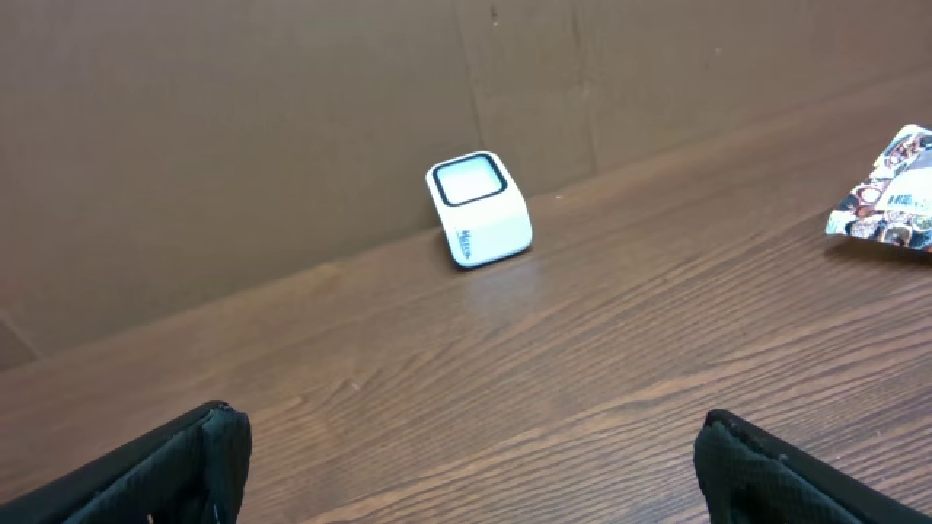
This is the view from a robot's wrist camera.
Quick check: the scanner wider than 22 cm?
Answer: no
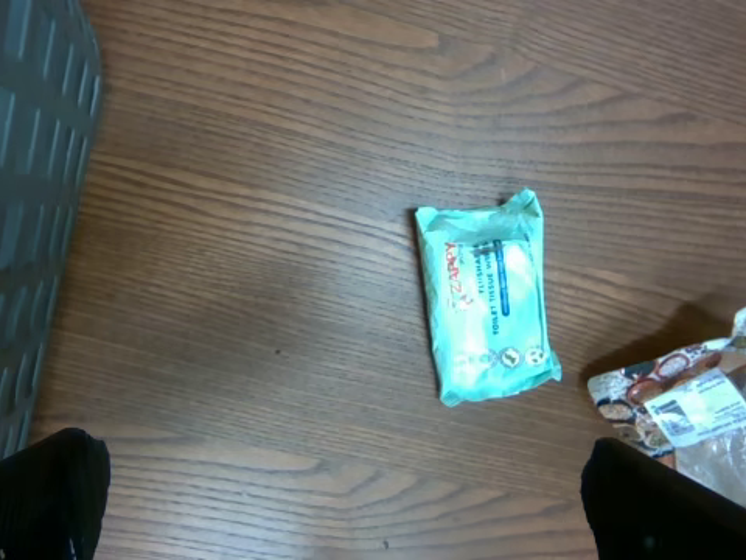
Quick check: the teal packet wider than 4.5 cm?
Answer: yes
